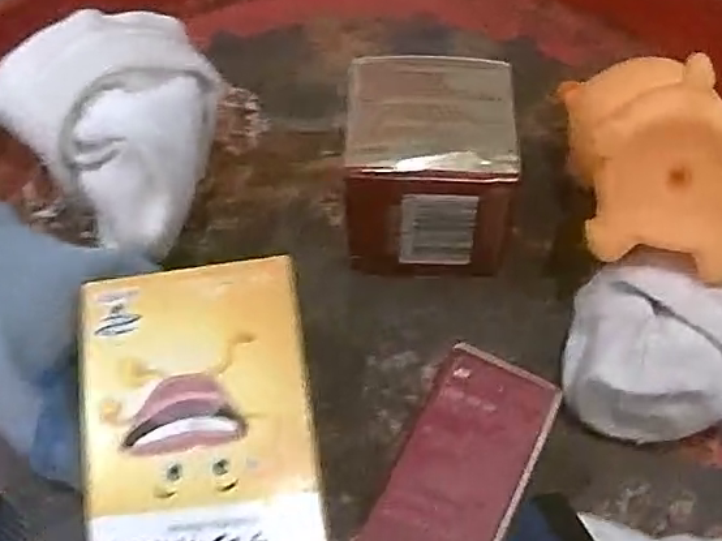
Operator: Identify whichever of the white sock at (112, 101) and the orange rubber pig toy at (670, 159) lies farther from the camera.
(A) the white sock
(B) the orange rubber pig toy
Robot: (A)
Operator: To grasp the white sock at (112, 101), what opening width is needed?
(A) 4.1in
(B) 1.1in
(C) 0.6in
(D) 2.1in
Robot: (D)
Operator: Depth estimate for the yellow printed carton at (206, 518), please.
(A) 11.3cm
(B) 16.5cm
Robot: (B)
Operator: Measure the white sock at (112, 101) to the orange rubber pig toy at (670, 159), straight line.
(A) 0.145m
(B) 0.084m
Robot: (A)
